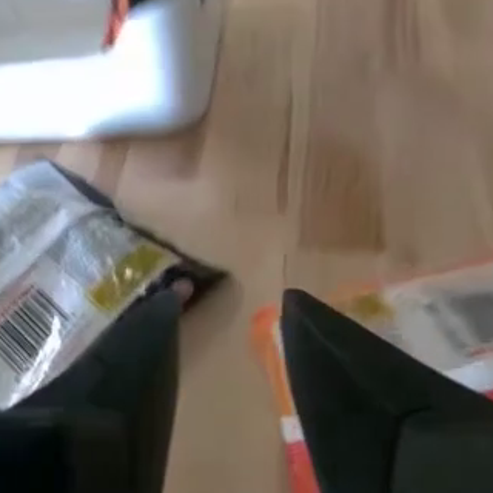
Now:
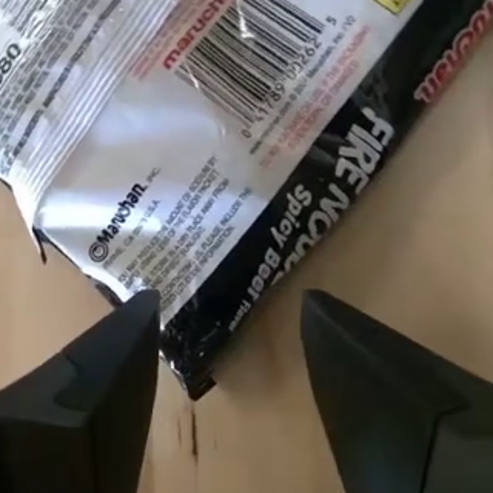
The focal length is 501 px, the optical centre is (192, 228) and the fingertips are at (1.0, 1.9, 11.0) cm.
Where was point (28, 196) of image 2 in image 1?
out of view
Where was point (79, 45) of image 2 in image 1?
out of view
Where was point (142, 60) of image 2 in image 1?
out of view
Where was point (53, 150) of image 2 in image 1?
out of view
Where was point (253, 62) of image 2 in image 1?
[31, 334]
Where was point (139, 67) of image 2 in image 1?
out of view
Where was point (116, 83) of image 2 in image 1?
out of view
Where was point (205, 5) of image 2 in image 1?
[11, 299]
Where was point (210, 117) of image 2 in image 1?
out of view
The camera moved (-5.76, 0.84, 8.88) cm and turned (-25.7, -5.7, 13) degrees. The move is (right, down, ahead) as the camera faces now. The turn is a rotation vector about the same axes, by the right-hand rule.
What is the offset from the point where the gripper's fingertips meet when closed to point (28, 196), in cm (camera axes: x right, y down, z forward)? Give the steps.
Same point in image 1: out of view, so can't triangulate
Estimated depth ≈ 13.1 cm
Right of the camera = (x − centre x) × depth ÷ focal length = (28 − 192) × 13.1 ÷ 501 = -4.3 cm
Down from the camera = (y − centre y) × depth ÷ focal length = (196 − 228) × 13.1 ÷ 501 = -0.8 cm
From the fingertips = (right, down, depth) − fingertips = (-4.3, -0.8, 13.1) − (1.0, 1.9, 11.0) = (-5.3, -2.7, 2.1) cm
Between the fingers? no
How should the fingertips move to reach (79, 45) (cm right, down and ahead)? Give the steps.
Same point in image 1: out of view, so can't triangulate
Estimated depth ≈ 12.6 cm
Right of the camera = (x − centre x) × depth ÷ focal length = (79 − 192) × 12.6 ÷ 501 = -2.8 cm
Down from the camera = (y − centre y) × depth ÷ focal length = (45 − 228) × 12.6 ÷ 501 = -4.6 cm
From the fingertips = (right, down, depth) − fingertips = (-2.8, -4.6, 12.6) − (1.0, 1.9, 11.0) = (-3.8, -6.5, 1.6) cm
Between the fingers? no
